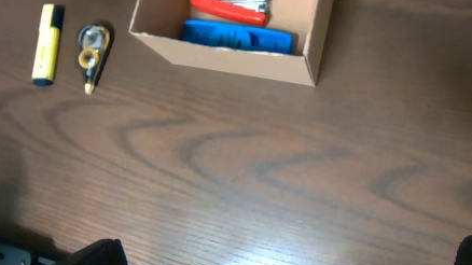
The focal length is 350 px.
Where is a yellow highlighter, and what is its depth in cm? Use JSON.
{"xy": [54, 11], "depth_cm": 48.3}
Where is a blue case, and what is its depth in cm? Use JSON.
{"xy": [211, 33], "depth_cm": 42.4}
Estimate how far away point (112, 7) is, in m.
0.486
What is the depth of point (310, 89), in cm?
42.2
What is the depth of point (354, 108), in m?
0.410
